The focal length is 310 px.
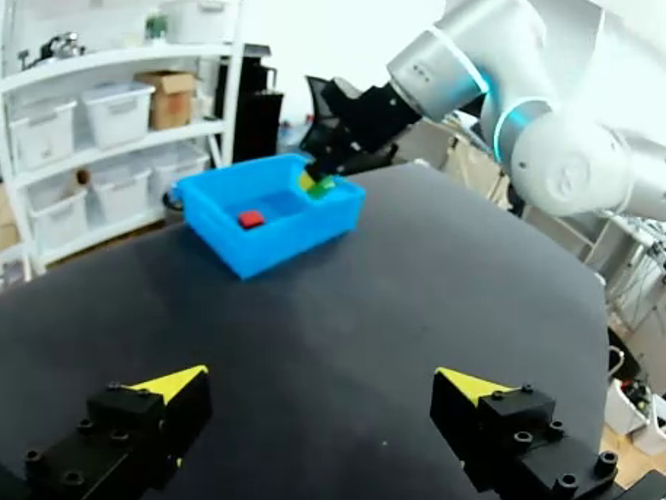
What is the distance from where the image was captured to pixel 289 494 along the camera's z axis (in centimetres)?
18.2

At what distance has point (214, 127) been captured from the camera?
4.517ft

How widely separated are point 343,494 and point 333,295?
0.768 feet

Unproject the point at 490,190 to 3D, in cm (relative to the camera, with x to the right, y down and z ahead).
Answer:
(98.8, -37.9, 172.8)

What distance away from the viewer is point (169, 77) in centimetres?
104.5

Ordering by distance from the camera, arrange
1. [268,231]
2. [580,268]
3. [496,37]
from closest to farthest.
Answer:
1. [496,37]
2. [268,231]
3. [580,268]

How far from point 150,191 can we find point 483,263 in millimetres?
1485

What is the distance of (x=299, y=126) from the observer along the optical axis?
2267 mm

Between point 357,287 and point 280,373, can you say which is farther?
point 357,287

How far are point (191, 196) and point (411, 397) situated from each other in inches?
14.15

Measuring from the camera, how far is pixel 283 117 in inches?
88.57

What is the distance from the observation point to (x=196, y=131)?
130.0 centimetres

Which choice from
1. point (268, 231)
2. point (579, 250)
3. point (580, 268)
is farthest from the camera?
point (579, 250)

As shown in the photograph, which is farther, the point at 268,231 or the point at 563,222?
the point at 563,222

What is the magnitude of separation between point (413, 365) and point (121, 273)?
14.41 inches

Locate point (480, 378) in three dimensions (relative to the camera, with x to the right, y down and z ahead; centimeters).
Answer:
(17.7, 15.1, 31.3)

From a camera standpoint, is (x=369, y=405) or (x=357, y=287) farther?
(x=357, y=287)

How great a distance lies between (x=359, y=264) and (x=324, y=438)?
25.6 centimetres

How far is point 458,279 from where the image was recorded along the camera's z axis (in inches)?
18.34

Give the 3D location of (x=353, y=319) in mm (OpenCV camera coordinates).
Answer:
(24, 81, 350)

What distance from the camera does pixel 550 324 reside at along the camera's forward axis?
16.66 inches

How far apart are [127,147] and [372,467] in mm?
1380

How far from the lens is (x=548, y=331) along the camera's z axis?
40.8cm
